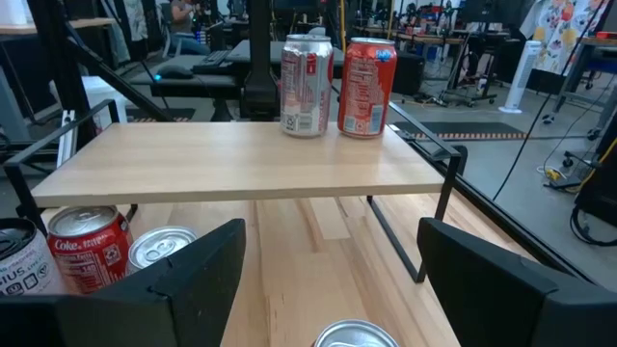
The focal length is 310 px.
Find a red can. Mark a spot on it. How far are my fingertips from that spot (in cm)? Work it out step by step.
Where the fingertips would meet: pixel (336, 227), depth ≈ 10.9 cm
Red can: pixel (369, 67), depth ≈ 37.3 cm
Forward = object depth - fingertip depth = 37.3 - 10.9 = 26.4 cm
Right of the fingertips ≈ 6.6 cm
Down from the fingertips ≈ -14.6 cm
Straight-line distance = √(forward² + right² + down²) = √(26.4² + 6.6² + (-14.6)²) = 30.9 cm
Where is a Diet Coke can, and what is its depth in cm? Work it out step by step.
Location: (307, 64)
Edges: (305, 136), (308, 35)
Apparent size = √((308 - 305)² + (136 - 35)²) = 101 px
True size ≈ 12.3 cm
Depth = focal length × true size / apparent size = 310 × 12.3 / 101 = 37.8 cm
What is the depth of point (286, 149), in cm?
38.7
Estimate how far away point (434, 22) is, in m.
4.63
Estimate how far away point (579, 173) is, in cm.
249.5
